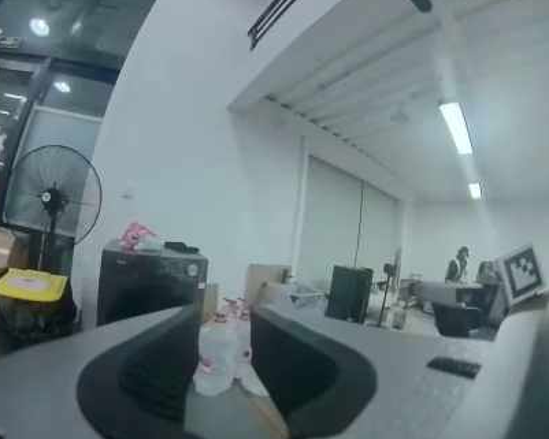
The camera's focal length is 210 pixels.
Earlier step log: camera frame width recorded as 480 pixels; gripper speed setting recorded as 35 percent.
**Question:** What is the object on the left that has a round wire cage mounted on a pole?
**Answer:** A standing fan

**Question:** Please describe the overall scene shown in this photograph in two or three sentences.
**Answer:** The photograph shows a spacious indoor room with white walls and bright ceiling lights, seen from behind the dark jaws of a gripper. Various items stand around the room, including a fan on the left, a dark boxy appliance against the wall and clear plastic bottles between the jaws. A person is visible in the background on the right, near some furniture.

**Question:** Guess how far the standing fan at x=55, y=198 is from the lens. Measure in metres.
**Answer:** The range from the camera to the standing fan at x=55, y=198 is 0.91 m.

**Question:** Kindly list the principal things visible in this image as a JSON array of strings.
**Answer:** ["fan", "yellow-lidded bin", "dark boxy appliance", "plastic bottles", "gripper jaws", "black-and-white square marker", "ceiling lights", "person", "white wall"]

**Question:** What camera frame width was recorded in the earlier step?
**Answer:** 480 pixels

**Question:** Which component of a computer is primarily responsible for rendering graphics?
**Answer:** The graphics processing unit (GPU)

